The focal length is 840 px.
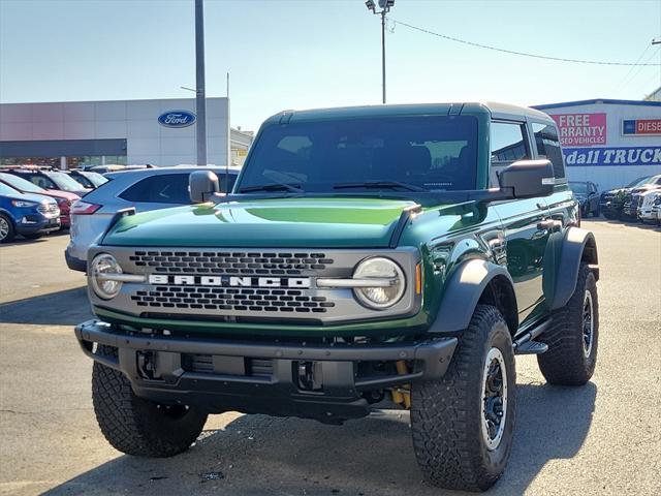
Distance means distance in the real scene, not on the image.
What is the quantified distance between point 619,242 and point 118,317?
16982 millimetres

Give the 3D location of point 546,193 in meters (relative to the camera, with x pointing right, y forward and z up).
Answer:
(1.27, 4.91, 0.32)

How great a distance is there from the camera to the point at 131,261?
3986 millimetres

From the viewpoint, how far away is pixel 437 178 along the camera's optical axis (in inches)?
194

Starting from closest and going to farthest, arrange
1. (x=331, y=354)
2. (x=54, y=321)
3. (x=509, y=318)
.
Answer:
(x=331, y=354), (x=509, y=318), (x=54, y=321)

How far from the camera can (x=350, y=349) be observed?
355cm

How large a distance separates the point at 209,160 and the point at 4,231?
2537cm

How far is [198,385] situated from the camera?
3820 mm

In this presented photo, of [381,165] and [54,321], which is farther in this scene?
[54,321]

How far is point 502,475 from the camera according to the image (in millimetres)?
4352

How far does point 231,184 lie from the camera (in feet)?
32.6

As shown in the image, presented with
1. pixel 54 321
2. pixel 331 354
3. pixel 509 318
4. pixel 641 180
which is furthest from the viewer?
pixel 641 180

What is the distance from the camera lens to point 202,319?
3857mm

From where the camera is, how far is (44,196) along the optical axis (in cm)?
2005

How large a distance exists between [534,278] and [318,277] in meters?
2.15

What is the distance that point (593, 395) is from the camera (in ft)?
19.7

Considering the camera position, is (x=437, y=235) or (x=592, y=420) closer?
(x=437, y=235)

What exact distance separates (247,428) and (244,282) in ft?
6.08

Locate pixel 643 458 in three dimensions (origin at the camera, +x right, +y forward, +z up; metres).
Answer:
(1.72, 4.59, -1.15)

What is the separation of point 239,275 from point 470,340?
3.64 ft

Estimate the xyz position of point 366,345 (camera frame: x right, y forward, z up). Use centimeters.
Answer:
(15, 362, -42)

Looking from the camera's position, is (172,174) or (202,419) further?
(172,174)

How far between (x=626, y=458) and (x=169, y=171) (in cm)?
739
